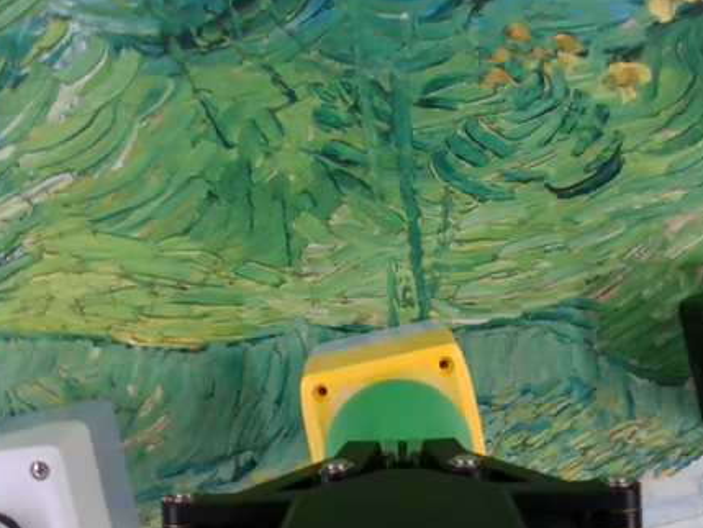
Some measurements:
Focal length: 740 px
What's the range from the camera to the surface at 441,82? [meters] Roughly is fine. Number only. 0.37
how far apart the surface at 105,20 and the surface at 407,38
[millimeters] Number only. 144
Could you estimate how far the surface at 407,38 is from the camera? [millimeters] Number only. 364
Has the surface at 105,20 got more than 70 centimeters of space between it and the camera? No.
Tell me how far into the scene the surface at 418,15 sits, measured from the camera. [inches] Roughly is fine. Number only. 14
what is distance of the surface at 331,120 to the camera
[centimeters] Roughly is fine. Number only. 37
